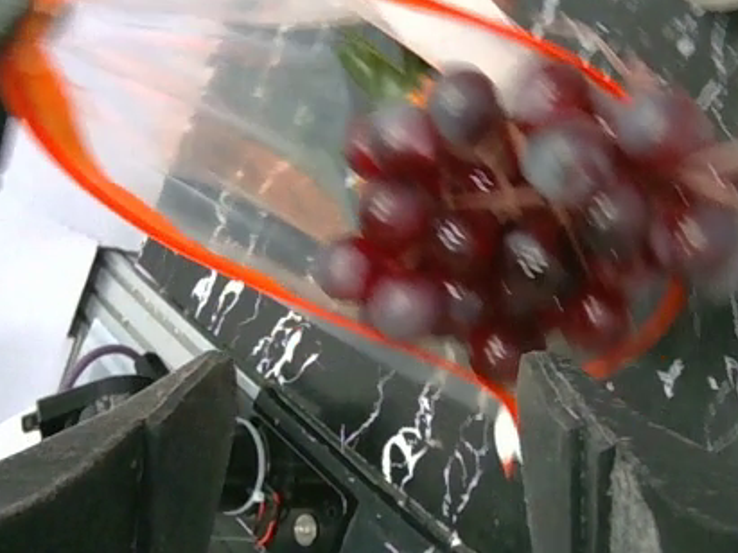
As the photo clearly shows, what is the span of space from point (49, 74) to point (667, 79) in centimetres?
30.5

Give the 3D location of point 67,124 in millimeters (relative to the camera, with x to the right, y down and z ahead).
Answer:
(-69, -35, 183)

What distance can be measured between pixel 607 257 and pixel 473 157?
4.3 cm

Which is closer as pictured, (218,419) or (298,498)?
(218,419)

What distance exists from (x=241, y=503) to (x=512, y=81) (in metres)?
0.40

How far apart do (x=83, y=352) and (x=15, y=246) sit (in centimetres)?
12.2

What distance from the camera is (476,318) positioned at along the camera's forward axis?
210 millimetres

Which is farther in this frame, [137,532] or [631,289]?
[631,289]

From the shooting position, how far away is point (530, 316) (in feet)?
0.69

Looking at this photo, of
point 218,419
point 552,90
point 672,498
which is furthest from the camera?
point 552,90

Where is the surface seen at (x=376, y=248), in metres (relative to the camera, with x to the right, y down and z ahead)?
(0.002, -0.008, 0.213)

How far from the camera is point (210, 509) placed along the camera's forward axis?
0.13m

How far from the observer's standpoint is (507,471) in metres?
0.41

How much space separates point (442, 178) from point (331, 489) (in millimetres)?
328

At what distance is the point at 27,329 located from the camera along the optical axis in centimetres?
76.3

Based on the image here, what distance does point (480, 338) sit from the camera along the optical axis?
21.5cm

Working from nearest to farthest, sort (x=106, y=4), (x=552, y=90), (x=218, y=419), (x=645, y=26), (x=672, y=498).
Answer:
(x=672, y=498), (x=218, y=419), (x=106, y=4), (x=552, y=90), (x=645, y=26)

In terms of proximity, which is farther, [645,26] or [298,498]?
[298,498]

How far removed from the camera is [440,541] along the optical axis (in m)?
0.43

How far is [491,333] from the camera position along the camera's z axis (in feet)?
0.70

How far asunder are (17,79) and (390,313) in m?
0.10

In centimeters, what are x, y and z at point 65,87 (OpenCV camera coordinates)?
(-6.8, -4.2, 17.8)

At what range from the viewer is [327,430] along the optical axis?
51.2 centimetres
